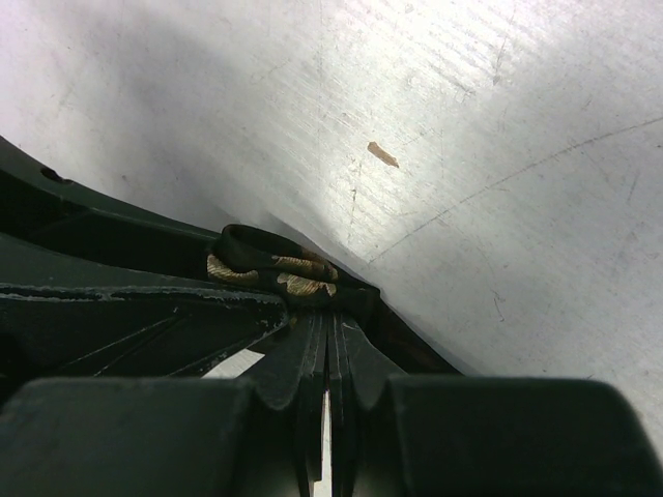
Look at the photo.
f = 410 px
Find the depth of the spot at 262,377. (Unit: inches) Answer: About 3.1 inches from the camera.
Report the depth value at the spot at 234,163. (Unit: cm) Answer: I'd estimate 16.1 centimeters.
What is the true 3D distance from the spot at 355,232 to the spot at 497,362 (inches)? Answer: Straight line: 2.7 inches.
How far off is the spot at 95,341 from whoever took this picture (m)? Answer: 0.111 meters from the camera.
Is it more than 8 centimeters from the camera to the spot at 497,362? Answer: Yep.
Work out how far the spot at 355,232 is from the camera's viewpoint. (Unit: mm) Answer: That's 149 millimeters.
